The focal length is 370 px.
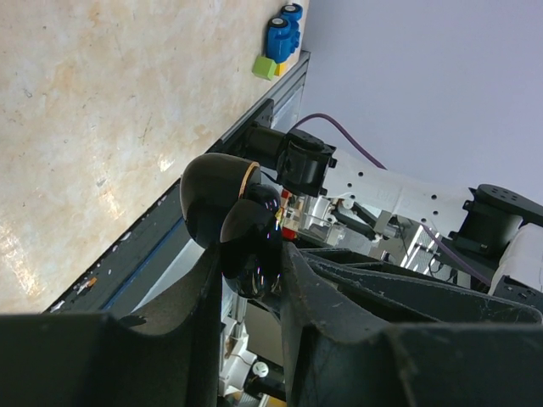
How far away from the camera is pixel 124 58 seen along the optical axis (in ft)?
0.921

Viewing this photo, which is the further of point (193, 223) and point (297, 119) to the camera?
point (297, 119)

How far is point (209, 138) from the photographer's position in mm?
485

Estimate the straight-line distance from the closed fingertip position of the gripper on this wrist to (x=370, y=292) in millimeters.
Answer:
57

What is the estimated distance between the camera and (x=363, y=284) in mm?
167

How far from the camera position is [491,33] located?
64.8cm

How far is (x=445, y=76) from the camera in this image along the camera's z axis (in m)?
0.719

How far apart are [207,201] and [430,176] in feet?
2.678

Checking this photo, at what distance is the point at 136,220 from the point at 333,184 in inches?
11.25

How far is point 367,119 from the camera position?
0.833 meters

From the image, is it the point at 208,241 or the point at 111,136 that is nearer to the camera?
the point at 208,241

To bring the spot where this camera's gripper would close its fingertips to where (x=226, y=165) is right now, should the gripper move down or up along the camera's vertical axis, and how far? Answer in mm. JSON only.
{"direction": "up", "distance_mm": 34}

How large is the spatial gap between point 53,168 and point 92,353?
0.267 m

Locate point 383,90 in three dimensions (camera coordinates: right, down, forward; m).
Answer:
(0.233, -0.237, 0.778)

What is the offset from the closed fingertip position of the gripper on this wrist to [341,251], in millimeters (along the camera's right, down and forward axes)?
(49, 9, 73)

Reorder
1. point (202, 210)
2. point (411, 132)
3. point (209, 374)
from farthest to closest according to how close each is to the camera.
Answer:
point (411, 132)
point (202, 210)
point (209, 374)

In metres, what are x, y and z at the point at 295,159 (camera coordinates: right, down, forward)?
(0.035, -0.065, 0.544)

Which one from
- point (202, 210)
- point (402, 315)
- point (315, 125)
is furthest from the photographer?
point (315, 125)

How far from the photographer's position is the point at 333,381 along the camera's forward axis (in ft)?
0.177

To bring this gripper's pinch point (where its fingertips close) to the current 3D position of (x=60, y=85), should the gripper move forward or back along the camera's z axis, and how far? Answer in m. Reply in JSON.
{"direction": "forward", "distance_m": 0.086}

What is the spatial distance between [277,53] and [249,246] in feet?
1.553

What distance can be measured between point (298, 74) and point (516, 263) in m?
0.551

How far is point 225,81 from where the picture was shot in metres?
0.468

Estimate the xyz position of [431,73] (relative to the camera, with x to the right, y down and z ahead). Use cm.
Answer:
(30.9, -25.3, 72.4)

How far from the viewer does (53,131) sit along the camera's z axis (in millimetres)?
243

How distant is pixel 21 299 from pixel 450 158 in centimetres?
81.3
